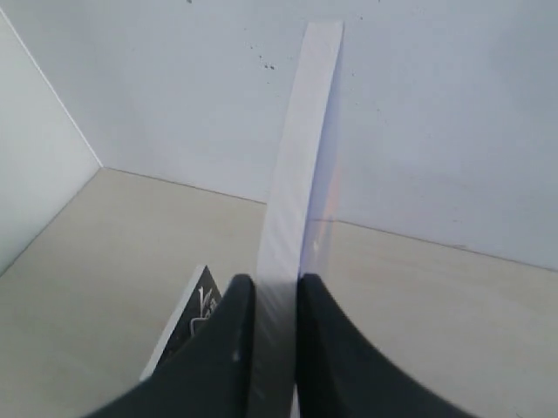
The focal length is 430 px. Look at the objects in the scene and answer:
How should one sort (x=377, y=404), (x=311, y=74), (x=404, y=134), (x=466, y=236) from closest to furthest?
(x=377, y=404)
(x=311, y=74)
(x=404, y=134)
(x=466, y=236)

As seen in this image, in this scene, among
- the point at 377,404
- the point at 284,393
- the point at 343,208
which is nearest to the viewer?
the point at 377,404

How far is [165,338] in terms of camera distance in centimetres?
46.7

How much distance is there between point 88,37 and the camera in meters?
0.692

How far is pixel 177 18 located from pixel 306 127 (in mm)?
538

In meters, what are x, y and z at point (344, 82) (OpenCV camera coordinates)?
(0.087, -0.140, 0.556)

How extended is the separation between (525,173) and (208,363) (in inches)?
23.03

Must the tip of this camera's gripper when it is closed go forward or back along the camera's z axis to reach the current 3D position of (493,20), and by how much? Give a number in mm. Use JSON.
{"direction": "forward", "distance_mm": 308}

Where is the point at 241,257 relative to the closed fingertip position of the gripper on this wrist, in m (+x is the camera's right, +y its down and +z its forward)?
(-0.067, 0.090, 0.668)

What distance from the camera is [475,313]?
642 millimetres

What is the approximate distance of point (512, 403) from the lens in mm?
554

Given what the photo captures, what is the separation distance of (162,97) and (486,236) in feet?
1.875

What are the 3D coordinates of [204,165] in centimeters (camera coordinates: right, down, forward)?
(-14.3, -5.1, 84.1)

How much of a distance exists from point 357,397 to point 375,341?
0.619m

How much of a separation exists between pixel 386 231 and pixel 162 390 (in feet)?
2.415

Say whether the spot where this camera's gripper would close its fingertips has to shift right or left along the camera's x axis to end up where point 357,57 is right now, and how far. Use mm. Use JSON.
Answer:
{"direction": "right", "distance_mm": 96}

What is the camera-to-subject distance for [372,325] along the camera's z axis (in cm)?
65.7

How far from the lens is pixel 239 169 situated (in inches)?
31.67

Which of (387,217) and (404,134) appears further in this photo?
(387,217)

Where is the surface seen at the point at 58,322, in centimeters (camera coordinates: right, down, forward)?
(-38.5, 23.2, 76.4)

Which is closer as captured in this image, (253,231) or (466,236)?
(466,236)

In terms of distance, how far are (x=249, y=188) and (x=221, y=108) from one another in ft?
0.658

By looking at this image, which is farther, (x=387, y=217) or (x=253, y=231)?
(x=253, y=231)

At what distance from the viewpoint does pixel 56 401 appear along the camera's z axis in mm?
666

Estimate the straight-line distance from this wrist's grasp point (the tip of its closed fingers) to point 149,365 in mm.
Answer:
386

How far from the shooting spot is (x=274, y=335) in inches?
3.96

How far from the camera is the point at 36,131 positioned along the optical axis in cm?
87.6
